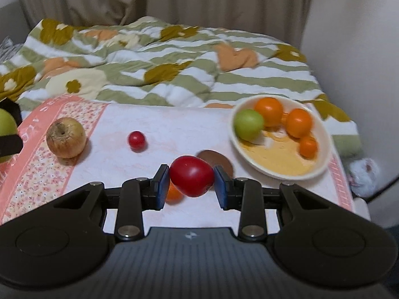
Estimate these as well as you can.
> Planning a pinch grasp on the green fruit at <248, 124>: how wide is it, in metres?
0.052
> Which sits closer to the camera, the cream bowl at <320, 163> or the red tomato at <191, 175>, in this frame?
red tomato
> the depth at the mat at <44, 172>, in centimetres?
30.2
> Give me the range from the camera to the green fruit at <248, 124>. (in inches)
13.2
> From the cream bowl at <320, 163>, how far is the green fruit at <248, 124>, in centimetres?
14.7
